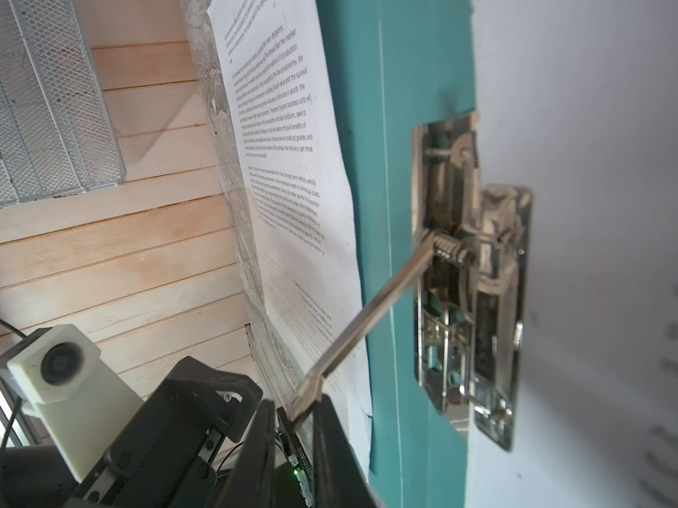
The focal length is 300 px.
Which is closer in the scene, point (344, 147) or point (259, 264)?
point (344, 147)

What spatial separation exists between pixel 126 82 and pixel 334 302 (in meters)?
0.498

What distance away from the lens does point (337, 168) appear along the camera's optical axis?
0.135 m

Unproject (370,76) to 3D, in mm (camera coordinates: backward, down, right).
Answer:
(-104, -57, 10)

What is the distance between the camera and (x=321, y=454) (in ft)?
0.238

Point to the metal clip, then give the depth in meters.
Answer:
(468, 267), 0.086 meters

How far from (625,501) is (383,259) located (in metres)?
0.080

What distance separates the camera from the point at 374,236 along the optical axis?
12.8cm

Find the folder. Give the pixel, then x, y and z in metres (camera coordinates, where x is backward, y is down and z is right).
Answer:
(390, 95), at (-0.099, -0.048, 0.015)

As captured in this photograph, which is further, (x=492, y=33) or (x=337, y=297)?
(x=337, y=297)

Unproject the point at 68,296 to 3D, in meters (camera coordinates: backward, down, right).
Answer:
(-0.454, 0.070, -0.471)

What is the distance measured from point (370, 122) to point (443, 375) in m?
0.084

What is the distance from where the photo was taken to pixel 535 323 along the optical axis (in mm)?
78

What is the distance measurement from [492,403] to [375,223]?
0.066 m

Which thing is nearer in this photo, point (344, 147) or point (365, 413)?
point (344, 147)

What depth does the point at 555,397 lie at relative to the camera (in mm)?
80

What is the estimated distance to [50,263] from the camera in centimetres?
42.7

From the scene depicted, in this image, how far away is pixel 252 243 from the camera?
14.25 inches

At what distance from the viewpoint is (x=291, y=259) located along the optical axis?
0.757 feet

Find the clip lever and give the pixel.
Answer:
[372, 318]
